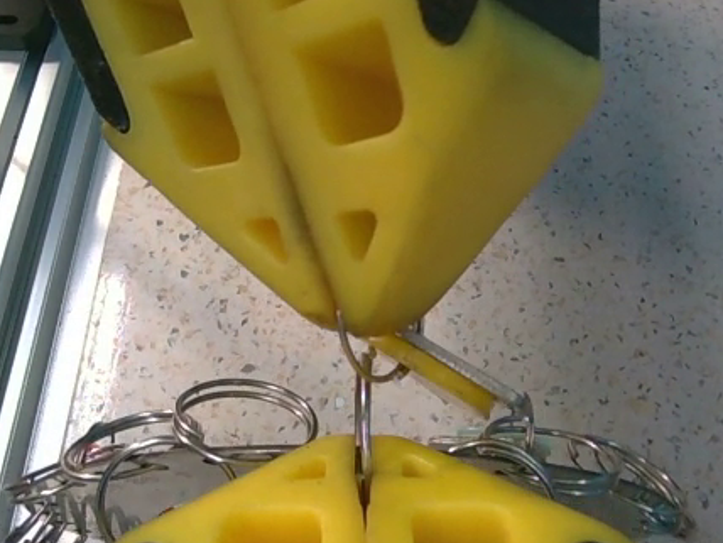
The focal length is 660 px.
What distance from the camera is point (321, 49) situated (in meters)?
0.06

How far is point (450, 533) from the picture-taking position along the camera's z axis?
75 millimetres

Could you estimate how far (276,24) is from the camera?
61 millimetres

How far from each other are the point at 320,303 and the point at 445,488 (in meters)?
0.03

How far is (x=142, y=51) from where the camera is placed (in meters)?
0.07

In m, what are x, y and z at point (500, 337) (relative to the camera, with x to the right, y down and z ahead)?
(0.053, 0.025, 0.257)

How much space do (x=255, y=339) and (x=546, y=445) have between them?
0.364 feet

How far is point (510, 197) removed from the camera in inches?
2.97

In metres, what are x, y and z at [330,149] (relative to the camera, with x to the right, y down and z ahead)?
(-0.003, -0.012, 0.064)

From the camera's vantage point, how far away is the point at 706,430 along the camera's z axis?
0.24 meters

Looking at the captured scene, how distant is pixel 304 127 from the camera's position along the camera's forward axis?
6.5 cm

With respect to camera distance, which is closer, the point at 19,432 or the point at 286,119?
the point at 286,119

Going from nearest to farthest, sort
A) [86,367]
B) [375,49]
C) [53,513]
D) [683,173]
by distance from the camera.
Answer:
1. [375,49]
2. [53,513]
3. [86,367]
4. [683,173]

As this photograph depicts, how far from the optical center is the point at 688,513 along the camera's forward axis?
23.0 centimetres

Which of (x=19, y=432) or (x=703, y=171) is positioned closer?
(x=19, y=432)

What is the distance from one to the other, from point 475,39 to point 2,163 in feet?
0.94

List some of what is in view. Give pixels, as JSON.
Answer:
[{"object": "thin yellowish key", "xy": [453, 376]}]
